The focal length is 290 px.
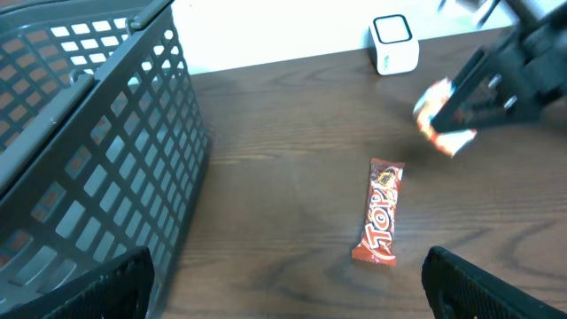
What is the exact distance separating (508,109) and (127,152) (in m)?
0.336

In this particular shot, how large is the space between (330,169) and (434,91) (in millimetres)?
220

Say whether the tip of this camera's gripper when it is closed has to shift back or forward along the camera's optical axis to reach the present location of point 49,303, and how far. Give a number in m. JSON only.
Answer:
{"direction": "back", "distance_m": 0.034}

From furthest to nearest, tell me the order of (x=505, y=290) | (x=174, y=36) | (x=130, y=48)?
(x=174, y=36) → (x=130, y=48) → (x=505, y=290)

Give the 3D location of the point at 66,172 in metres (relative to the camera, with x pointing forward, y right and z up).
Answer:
(0.197, -0.152, -0.009)

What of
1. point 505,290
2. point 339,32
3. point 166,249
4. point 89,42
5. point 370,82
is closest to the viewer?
point 505,290

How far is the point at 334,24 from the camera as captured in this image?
69.0 cm

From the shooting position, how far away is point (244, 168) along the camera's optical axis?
0.508 m

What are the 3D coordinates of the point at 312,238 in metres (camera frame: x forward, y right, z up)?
(0.402, 0.037, -0.110)

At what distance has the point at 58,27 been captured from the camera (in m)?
0.414

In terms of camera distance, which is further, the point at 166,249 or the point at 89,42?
the point at 89,42

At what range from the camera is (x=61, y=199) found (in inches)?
7.64

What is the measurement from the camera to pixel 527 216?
0.379 meters

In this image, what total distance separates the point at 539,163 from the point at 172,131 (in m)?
0.535

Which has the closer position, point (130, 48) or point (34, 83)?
point (130, 48)

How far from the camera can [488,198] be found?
405mm

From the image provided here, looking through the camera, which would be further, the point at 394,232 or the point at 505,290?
the point at 394,232

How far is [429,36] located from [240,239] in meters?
0.680

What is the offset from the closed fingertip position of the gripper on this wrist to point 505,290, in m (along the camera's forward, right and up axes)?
(-0.031, 0.051, 0.004)

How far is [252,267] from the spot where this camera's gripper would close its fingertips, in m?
0.314

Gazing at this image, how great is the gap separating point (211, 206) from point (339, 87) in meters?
0.376

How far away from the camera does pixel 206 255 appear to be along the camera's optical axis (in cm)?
40.5

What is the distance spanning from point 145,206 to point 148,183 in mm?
24

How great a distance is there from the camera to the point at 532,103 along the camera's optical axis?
22.2 centimetres

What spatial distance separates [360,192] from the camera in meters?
0.441

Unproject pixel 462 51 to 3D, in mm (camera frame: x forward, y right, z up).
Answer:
(660, 408, 250)

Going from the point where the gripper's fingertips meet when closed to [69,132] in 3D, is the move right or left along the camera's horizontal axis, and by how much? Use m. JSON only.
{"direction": "left", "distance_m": 0.149}
